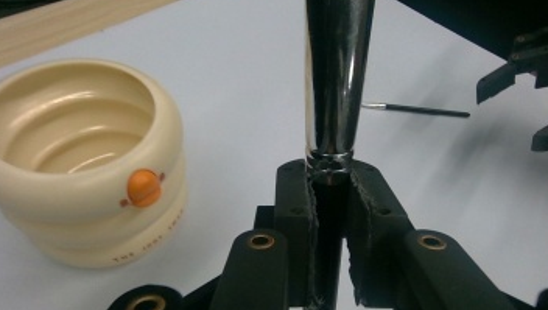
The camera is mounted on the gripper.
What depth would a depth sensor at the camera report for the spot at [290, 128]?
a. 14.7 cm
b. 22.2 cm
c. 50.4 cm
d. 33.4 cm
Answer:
d
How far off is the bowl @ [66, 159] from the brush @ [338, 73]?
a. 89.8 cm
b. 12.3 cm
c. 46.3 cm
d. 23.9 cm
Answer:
d
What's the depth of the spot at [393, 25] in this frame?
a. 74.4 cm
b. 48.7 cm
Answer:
b
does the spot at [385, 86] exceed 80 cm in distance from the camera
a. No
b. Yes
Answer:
a
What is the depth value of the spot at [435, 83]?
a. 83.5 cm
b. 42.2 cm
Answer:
b
